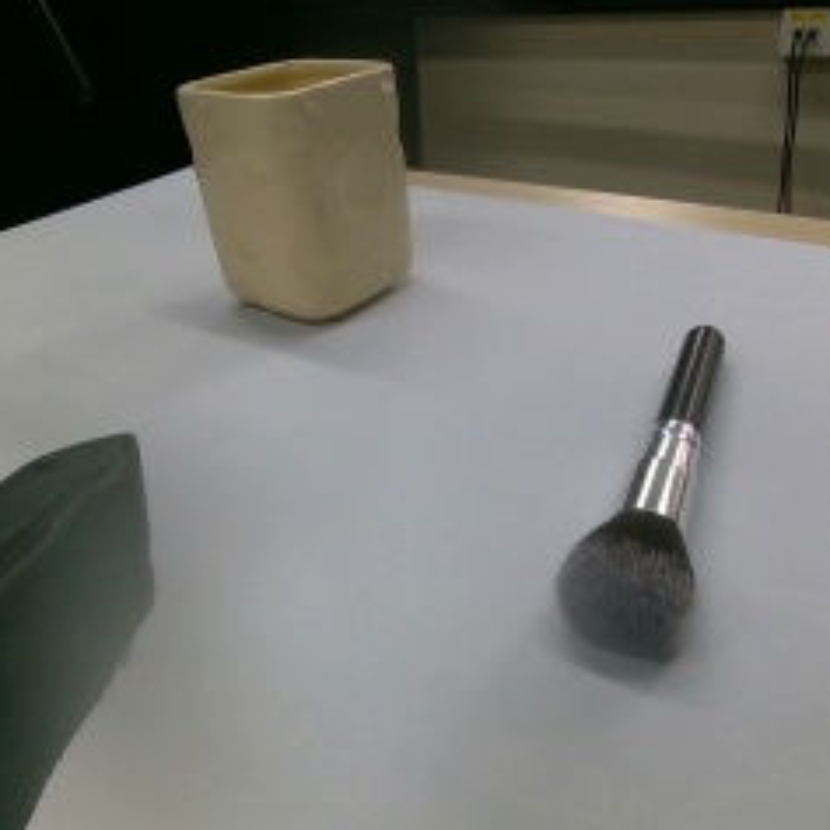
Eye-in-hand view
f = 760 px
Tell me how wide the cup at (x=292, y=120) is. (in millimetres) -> 96
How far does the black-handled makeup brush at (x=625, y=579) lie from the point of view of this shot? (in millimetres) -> 184
